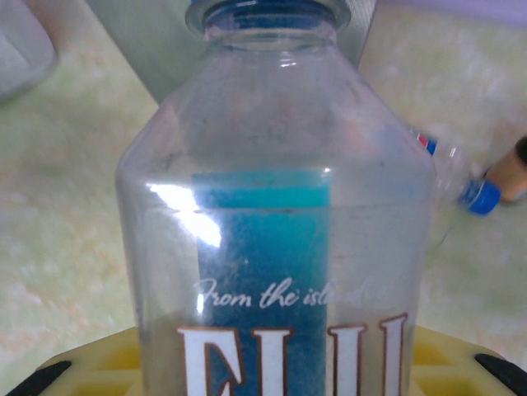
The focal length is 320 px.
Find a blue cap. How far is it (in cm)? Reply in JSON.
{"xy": [482, 195], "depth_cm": 28.0}
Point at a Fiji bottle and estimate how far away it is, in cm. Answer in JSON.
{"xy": [235, 233], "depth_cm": 5.2}
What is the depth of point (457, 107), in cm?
35.9
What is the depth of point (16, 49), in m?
0.388
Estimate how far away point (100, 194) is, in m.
0.353
